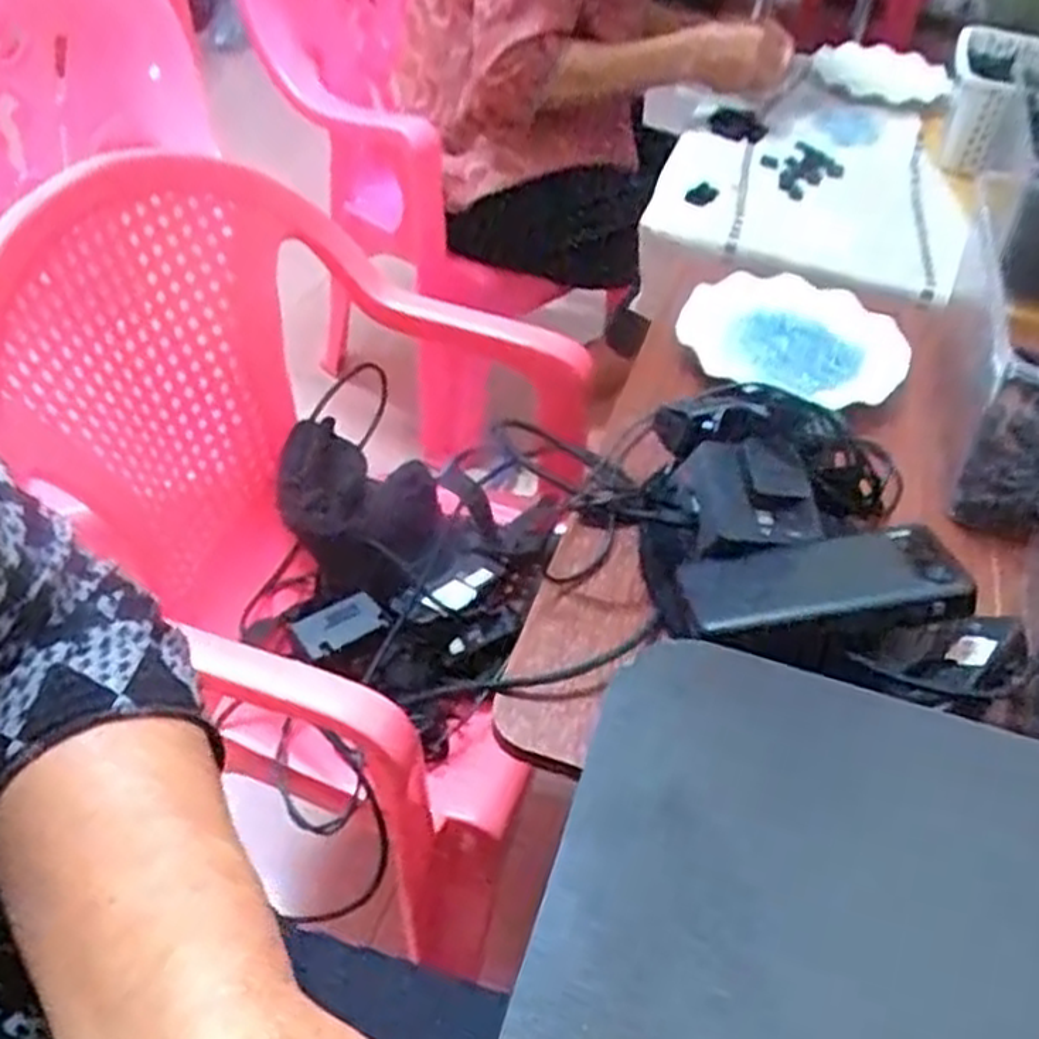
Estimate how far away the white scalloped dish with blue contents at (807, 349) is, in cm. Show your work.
Endpoints: (680, 310), (908, 371)
Actual span ~ 20.5 cm
Span in pixels = sqrt((908 - 680)**2 + (371 - 310)**2) = 236 px
Focal length ~ 970 px
Depth = focal length * actual span / span in pixels = 970 * 20.5 / 236 = 84.3 cm
